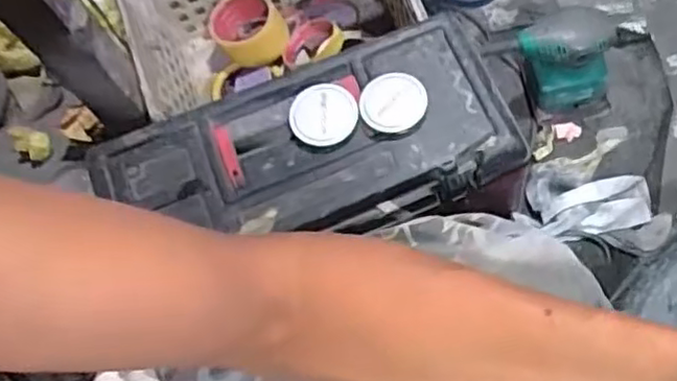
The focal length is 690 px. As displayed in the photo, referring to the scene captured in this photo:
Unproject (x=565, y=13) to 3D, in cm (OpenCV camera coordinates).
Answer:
(28.4, -22.3, 82.5)

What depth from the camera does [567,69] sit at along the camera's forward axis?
2.691ft

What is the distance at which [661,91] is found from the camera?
0.875 metres

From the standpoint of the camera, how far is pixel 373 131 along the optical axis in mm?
704

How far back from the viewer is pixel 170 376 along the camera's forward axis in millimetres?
435

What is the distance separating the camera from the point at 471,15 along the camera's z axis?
3.278ft

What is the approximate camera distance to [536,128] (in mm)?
885

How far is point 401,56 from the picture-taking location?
0.746 m

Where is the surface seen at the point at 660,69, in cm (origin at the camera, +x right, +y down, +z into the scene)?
(44.9, -17.2, 89.1)

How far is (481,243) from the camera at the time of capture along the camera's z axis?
39.6 cm

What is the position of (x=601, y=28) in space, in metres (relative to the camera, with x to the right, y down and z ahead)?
(0.318, -0.198, 0.789)

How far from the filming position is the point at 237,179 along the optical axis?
732mm
